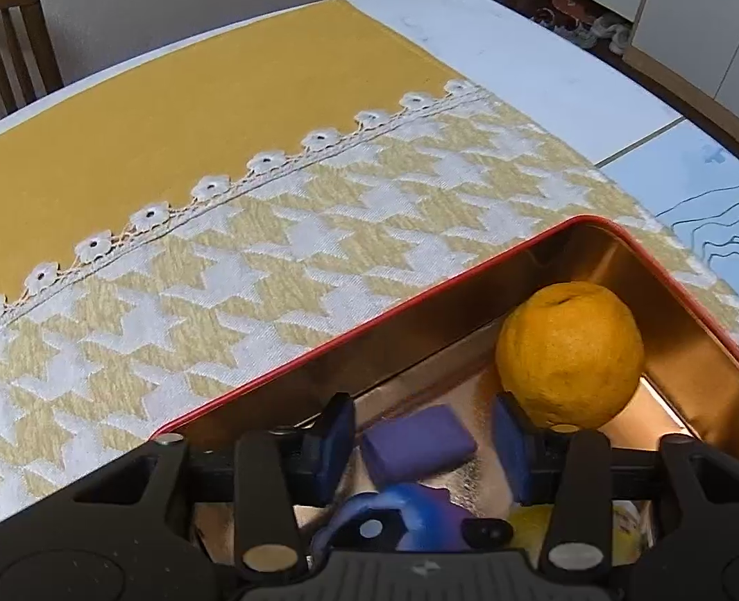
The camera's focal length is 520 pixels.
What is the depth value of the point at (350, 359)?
6.4 inches

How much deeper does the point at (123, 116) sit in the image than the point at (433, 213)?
1.9 inches

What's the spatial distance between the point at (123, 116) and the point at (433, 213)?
8.7 inches

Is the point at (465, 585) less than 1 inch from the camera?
No

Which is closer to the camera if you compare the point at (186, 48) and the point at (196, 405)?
The point at (196, 405)

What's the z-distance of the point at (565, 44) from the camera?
14.8 inches

